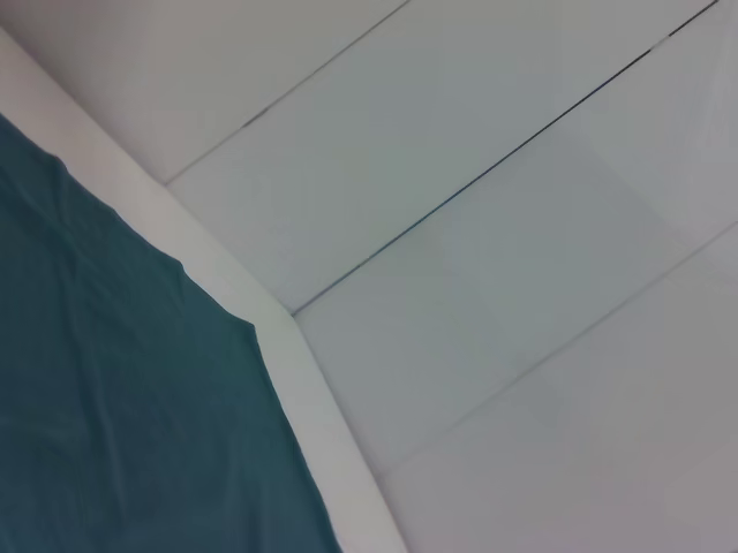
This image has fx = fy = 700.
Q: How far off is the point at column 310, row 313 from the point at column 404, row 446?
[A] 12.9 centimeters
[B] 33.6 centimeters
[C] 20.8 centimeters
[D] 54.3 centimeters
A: [B] 33.6 centimeters
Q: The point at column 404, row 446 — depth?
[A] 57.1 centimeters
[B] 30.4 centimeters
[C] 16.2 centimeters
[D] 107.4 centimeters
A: [D] 107.4 centimeters
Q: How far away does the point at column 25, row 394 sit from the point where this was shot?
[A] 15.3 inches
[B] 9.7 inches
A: [A] 15.3 inches
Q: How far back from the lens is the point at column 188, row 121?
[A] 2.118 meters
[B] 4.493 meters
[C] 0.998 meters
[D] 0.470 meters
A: [C] 0.998 meters
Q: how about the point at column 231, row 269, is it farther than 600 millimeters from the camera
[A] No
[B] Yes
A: [B] Yes
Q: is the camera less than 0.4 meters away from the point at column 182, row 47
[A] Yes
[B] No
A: [B] No
